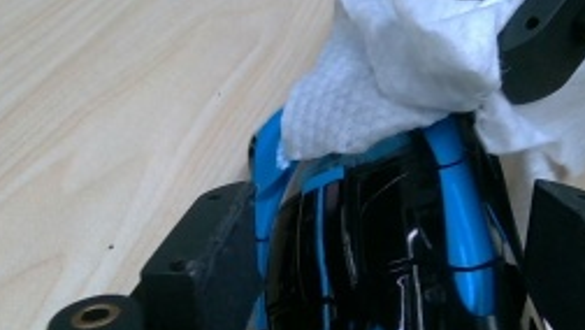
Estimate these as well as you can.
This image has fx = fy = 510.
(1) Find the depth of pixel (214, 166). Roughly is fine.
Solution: It's roughly 0.18m from the lens.
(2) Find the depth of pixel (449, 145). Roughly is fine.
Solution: It's roughly 0.09m from the lens.
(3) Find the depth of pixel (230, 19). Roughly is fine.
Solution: It's roughly 0.22m from the lens.
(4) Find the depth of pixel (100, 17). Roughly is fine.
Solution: It's roughly 0.22m from the lens.
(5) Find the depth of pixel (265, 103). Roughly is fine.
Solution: It's roughly 0.19m from the lens.
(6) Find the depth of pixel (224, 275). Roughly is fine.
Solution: It's roughly 0.08m from the lens.
